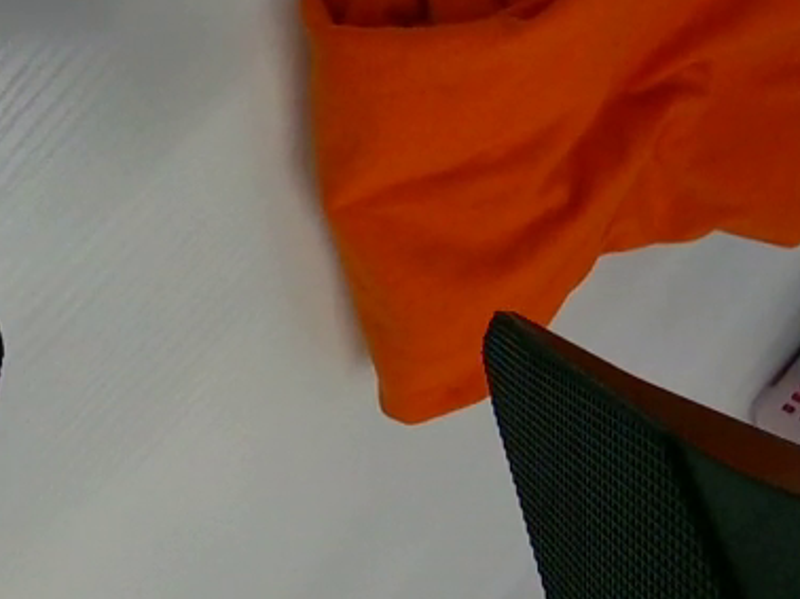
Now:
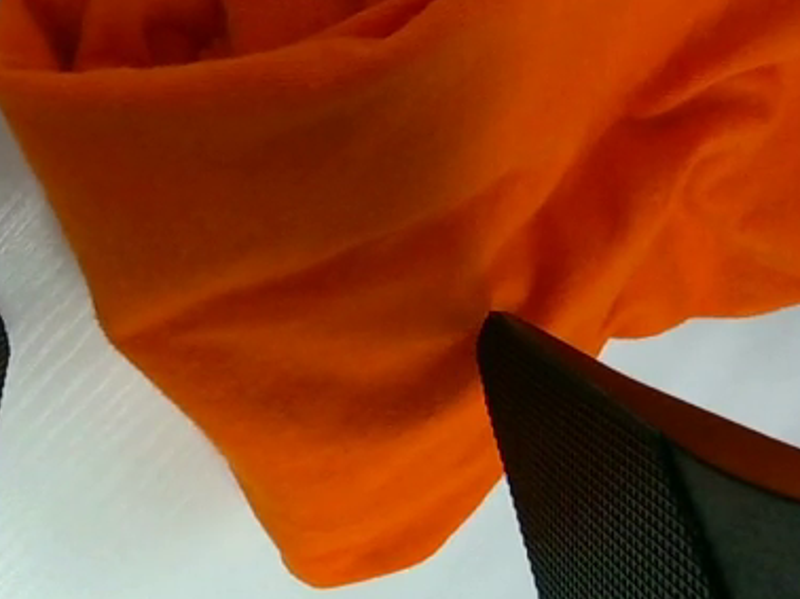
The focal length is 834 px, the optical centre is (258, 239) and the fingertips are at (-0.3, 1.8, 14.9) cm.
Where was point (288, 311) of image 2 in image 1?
[437, 194]
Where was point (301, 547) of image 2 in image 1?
[406, 382]
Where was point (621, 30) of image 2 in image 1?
[632, 30]
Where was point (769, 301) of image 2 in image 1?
[701, 226]
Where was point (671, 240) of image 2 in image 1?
[645, 179]
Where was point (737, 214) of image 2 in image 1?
[685, 163]
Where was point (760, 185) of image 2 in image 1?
[699, 142]
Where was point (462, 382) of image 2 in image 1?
[528, 252]
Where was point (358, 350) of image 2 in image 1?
[472, 224]
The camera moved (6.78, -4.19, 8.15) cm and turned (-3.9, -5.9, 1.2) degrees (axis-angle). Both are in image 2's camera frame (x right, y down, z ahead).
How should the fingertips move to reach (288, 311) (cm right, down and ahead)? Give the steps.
In image 1: (437, 194)
Lens distortion: small
Without the rotation = (437, 194) rotated by (3.9, 5.9, -1.2) degrees = (529, 130)
Shift in x = 529 - 288 = 241 px
Pixels from centre = 529 - 258 = 271 px
Depth = (focal length · move right - pixels from centre · move ahead) / shift = (834 · 6.78 - 271 · 8.15) / 241 = (5654.52 - 2208.65) / 241 = 3445.87 / 241 = 14.3 cm
Right of the camera = (x - centre x) · depth / focal length = (288 - 258) · 14.3 / 834 = 0.5 cm
Down from the camera = (y - centre y) · depth / focal length = (311 - 239) · 14.3 / 834 = 1.2 cm
Offset = (right, down, depth) - fingertips = (0.5, 1.2, 14.3) - (-0.3, 1.8, 14.9) = (0.8, -0.6, -0.6) cm
Between the fingers? yes
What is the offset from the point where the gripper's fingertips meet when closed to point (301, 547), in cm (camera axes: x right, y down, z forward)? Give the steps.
In image 1: (406, 382)
Lens distortion: small
Without the rotation = (406, 382) rotated by (3.9, 5.9, -1.2) degrees = (497, 323)
Shift in y = 323 - 547 = -224 px
Pixels from centre = 323 - 239 = 84 px
Depth = (focal length · move down - pixels from centre · move ahead) / shift = (834 · (-4.19) - 84 · 8.15) / (-224) = (-3494.46 - 684.6) / (-224) = -4179.06 / (-224) = 18.7 cm
Right of the camera = (x - centre x) · depth / focal length = (301 - 258) · 18.7 / 834 = 1.0 cm
Down from the camera = (y - centre y) · depth / focal length = (547 - 239) · 18.7 / 834 = 6.9 cm
Offset = (right, down, depth) - fingertips = (1.0, 6.9, 18.7) - (-0.3, 1.8, 14.9) = (1.3, 5.1, 3.8) cm
Between the fingers? no
